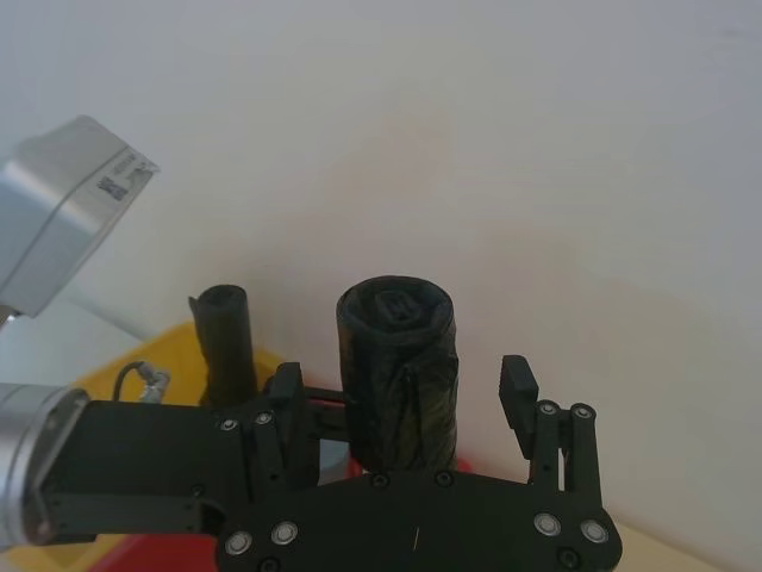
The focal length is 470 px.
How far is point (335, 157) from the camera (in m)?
0.351
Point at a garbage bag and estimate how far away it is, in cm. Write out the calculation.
Position in the image: (220, 309)
Edge pixels: (201, 348), (251, 343)
Size in the image = sqrt((251 - 201)**2 + (348 - 343)**2) = 50 px
Physical size ~ 4.2 cm
Depth = focal length * physical size / size in the image = 470 * 4.2 / 50 = 39.5 cm
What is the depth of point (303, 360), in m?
0.463
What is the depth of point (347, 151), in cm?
34.4
